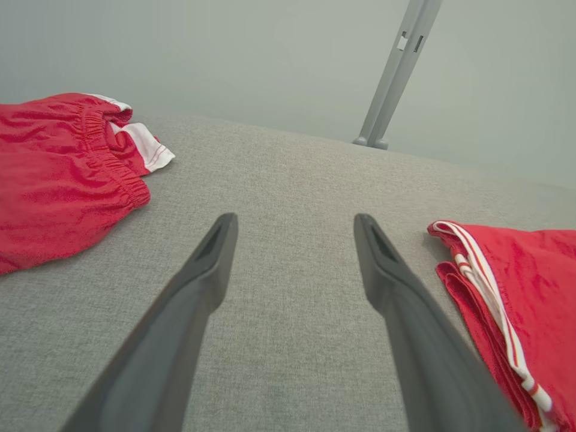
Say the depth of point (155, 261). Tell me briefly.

About 207 millimeters from the camera.

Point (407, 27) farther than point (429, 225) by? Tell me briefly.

Looks like 316 millimeters.

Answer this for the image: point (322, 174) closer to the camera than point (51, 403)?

No.

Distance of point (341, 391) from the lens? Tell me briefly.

174 millimeters from the camera.

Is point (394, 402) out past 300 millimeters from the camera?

No.

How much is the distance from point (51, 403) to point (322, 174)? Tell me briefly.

About 286 millimeters, straight-line.

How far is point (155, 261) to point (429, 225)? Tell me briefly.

My estimate is 244 millimeters.

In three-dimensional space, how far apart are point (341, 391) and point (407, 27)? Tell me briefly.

Roughly 696 millimeters in a straight line.

